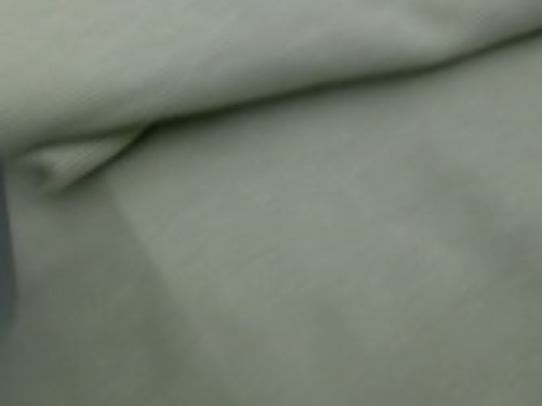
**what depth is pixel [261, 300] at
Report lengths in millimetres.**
99

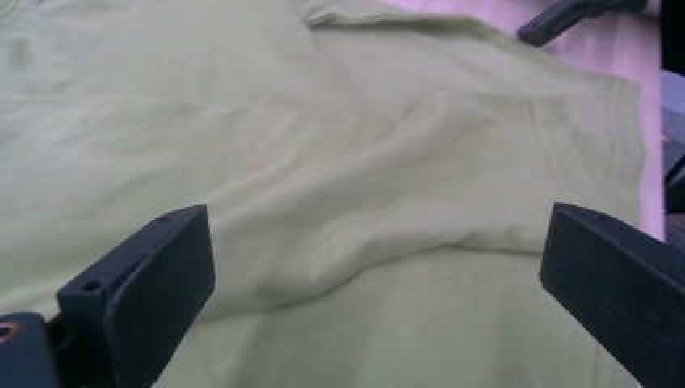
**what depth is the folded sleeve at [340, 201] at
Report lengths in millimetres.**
172

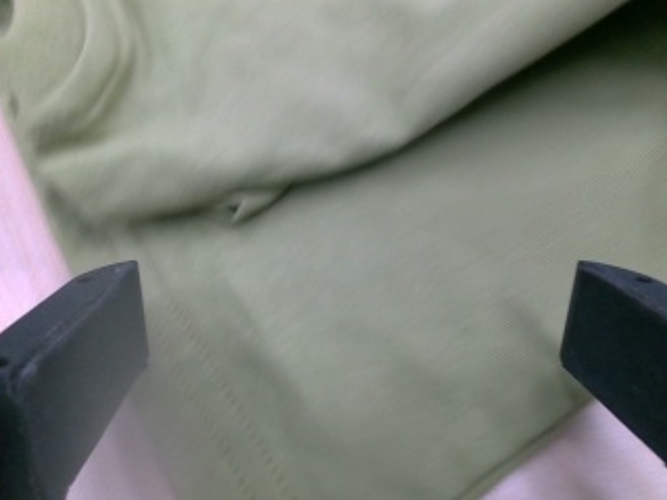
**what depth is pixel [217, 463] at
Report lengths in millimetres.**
93

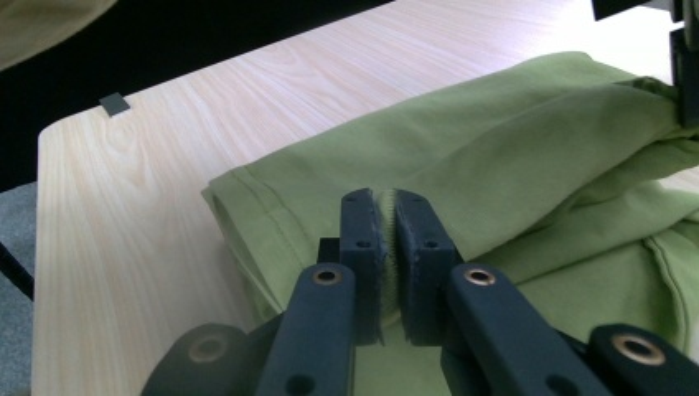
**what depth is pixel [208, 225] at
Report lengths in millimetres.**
229

